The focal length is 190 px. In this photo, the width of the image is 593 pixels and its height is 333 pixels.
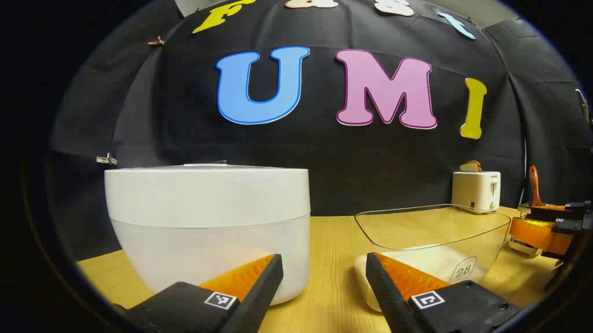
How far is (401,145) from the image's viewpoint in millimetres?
513

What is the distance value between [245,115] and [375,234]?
54.2cm

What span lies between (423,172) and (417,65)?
1.420ft

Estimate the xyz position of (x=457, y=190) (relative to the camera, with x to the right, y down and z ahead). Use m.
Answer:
(0.578, 0.095, 0.478)

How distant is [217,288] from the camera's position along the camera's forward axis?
82 millimetres

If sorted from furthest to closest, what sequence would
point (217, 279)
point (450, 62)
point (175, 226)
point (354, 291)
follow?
point (450, 62)
point (354, 291)
point (175, 226)
point (217, 279)

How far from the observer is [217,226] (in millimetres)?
130

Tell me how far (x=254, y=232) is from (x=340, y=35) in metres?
0.698

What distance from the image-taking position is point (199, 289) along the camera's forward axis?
0.227 ft

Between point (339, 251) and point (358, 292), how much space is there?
14.3 centimetres

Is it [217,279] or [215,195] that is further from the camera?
[215,195]

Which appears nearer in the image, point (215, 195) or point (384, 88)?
point (215, 195)

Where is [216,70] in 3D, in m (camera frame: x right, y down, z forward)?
(-0.301, -0.388, 0.538)

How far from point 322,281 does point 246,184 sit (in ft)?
0.689

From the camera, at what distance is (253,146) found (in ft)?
1.868

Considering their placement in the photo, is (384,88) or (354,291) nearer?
(354,291)

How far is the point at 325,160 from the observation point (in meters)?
0.556

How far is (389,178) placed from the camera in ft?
1.779

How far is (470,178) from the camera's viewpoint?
1.381ft

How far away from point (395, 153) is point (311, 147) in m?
0.267

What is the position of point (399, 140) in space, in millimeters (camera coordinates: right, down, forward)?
(320, -97, 510)

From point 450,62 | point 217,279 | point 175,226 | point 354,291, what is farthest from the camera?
point 450,62

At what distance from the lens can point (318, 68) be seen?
1.649 feet
